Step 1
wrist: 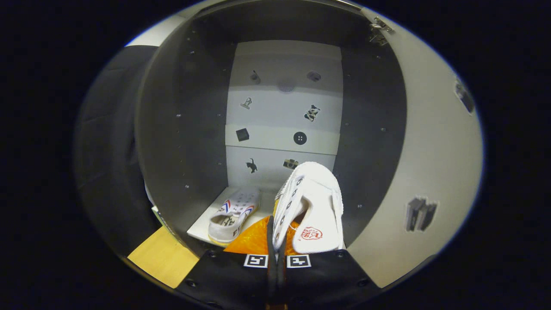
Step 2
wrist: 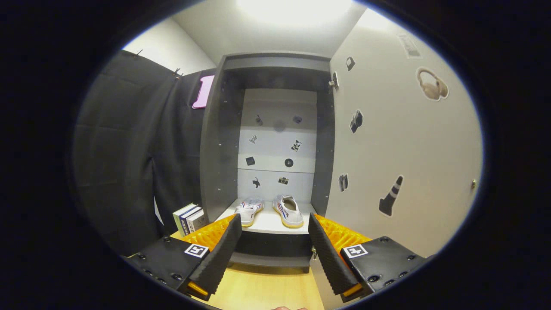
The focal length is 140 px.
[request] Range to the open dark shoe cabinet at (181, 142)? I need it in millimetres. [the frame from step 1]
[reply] 221
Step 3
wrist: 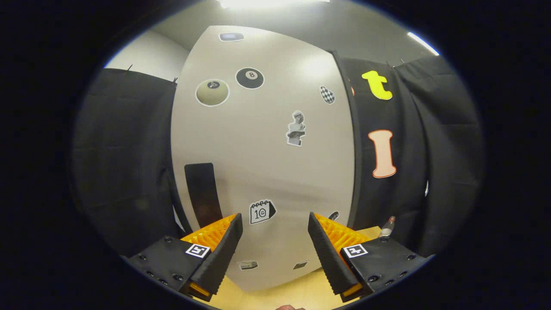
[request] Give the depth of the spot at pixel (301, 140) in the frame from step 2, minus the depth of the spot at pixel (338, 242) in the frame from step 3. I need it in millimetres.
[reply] 536
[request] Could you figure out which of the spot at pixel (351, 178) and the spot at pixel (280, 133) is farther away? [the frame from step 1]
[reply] spot at pixel (280, 133)
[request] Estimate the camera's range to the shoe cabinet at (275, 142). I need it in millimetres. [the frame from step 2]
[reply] 624
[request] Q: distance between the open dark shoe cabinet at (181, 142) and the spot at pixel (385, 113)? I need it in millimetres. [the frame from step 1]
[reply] 360
